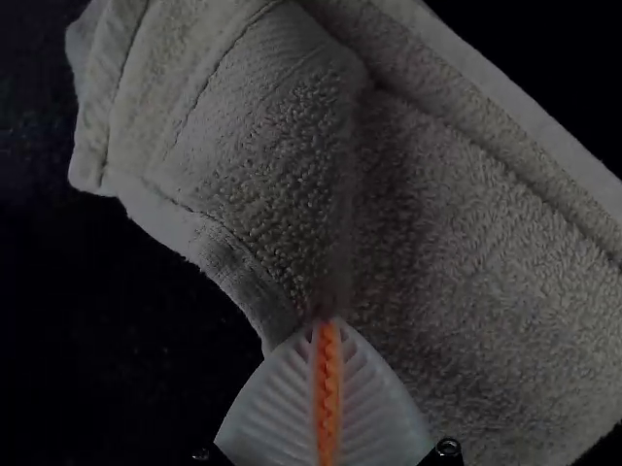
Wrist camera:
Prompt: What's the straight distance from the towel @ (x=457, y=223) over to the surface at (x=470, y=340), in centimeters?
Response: 3.4 centimeters

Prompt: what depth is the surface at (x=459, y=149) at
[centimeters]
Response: 15.0 centimeters

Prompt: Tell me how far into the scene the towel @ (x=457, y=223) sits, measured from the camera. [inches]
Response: 5.9 inches

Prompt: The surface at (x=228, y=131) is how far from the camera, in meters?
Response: 0.141 meters

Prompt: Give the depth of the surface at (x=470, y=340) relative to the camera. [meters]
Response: 0.150 meters

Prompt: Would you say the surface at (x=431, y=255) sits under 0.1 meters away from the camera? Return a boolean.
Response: false

